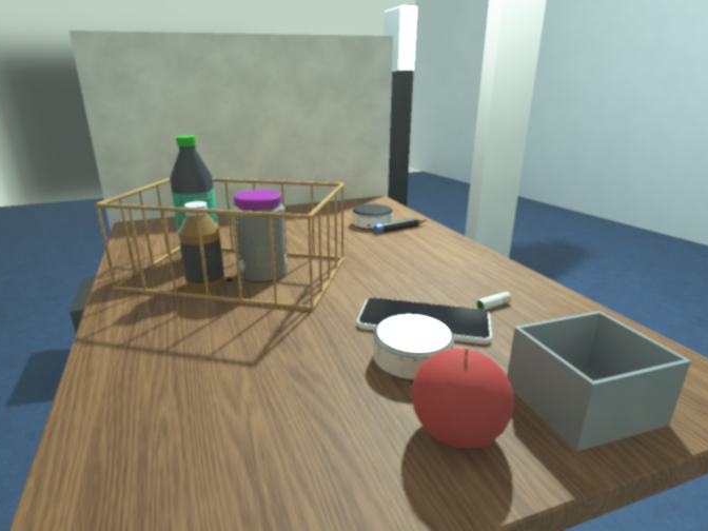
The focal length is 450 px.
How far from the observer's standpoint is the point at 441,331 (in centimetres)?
49.0

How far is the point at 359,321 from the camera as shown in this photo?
1.841 ft

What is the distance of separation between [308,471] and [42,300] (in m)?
2.553

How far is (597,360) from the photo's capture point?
0.475 metres

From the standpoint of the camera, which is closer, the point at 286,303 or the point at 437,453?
the point at 437,453

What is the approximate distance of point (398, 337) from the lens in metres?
0.476

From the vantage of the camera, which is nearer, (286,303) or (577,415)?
(577,415)

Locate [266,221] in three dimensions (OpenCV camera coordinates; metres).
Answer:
(-0.128, -0.063, 0.646)

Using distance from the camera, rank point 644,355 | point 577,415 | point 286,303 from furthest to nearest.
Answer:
point 286,303
point 644,355
point 577,415

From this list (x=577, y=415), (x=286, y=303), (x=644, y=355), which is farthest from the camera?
(x=286, y=303)

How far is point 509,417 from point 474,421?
0.114 ft

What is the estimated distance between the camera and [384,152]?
116.8 centimetres

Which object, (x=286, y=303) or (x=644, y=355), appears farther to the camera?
(x=286, y=303)

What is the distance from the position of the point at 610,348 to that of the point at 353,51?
2.839 ft

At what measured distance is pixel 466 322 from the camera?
56.2cm

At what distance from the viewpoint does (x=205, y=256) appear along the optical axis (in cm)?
63.4

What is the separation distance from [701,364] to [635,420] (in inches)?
6.82

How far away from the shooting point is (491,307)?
0.612m

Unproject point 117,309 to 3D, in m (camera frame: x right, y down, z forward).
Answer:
(-0.324, 0.060, 0.602)

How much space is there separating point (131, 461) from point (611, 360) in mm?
450

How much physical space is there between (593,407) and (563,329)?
0.103m

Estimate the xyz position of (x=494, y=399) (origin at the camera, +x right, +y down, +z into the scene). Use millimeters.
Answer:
(106, 102, 349)

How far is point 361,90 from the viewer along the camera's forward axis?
108.9 cm
